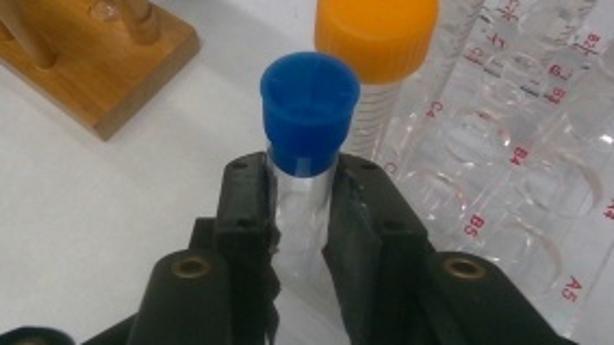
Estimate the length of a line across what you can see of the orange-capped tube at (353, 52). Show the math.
True size ~ 1.8 cm
Edges: (315, 42), (413, 68)
Size in the image = sqrt((413 - 315)**2 + (68 - 42)**2) = 101 px
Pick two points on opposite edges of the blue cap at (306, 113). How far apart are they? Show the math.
True size ~ 1.2 cm
Edges: (264, 101), (347, 126)
Size in the image = sqrt((347 - 264)**2 + (126 - 101)**2) = 87 px
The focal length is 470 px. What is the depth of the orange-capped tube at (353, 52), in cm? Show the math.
Depth = focal length * true size / size in the image = 470 * 1.8 / 101 = 8.4 cm
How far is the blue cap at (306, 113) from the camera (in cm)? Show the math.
Depth = focal length * true size / size in the image = 470 * 1.2 / 87 = 6.5 cm
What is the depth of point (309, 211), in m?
0.092
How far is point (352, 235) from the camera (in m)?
0.085
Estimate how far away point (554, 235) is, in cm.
11.2
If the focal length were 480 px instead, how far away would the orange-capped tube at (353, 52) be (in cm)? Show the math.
Depth = focal length * true size / size in the image = 480 * 1.8 / 101 = 8.6 cm
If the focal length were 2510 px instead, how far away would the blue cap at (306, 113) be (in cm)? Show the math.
Depth = focal length * true size / size in the image = 2510 * 1.2 / 87 = 34.6 cm
